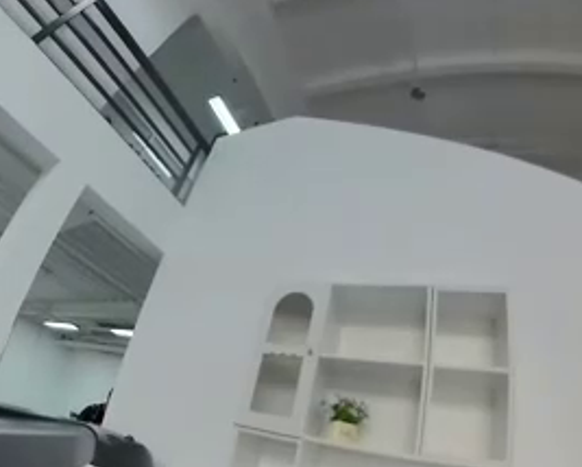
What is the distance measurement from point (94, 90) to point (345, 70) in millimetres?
3681

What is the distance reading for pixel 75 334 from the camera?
17.121 ft

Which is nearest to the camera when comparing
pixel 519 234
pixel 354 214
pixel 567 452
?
pixel 567 452

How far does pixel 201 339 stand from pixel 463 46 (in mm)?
4948

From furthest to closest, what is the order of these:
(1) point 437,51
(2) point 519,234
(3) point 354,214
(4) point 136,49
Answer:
(1) point 437,51, (4) point 136,49, (3) point 354,214, (2) point 519,234

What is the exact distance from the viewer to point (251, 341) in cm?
157.7

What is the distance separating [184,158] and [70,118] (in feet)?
4.085

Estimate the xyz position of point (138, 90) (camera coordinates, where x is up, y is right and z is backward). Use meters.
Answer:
(1.283, -1.274, -2.721)

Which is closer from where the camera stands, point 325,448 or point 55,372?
point 325,448

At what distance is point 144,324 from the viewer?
77.48 inches

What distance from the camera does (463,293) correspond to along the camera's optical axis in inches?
45.46

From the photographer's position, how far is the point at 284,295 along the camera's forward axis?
4.533 feet

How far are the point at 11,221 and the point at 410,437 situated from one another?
224.6 centimetres

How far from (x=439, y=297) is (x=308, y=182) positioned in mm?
1259

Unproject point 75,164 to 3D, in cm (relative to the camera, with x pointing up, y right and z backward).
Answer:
(47.3, -127.4, -181.6)

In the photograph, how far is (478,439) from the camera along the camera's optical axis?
969 millimetres

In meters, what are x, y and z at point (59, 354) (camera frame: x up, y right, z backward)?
(-2.123, -4.550, -5.265)

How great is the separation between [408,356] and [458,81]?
179.24 inches

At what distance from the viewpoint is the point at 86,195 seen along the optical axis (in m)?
1.962

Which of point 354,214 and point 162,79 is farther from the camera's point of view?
point 162,79

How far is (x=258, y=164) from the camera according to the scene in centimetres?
259.9

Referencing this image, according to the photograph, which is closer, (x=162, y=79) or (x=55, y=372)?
(x=162, y=79)

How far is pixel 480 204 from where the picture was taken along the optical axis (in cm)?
167.0
